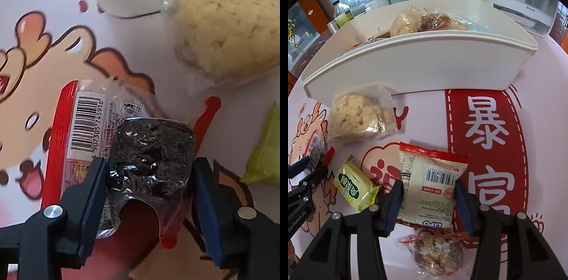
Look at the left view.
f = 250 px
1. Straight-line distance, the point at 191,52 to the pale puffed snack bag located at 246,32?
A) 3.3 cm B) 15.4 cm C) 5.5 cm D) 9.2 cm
A)
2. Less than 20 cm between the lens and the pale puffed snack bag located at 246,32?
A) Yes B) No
A)
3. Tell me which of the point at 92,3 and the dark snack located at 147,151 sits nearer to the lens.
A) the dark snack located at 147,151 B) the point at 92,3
A)
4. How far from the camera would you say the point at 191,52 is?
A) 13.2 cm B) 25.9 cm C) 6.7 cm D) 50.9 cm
A)
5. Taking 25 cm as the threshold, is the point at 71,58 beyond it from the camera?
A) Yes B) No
B)
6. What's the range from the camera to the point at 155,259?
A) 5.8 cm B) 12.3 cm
B)
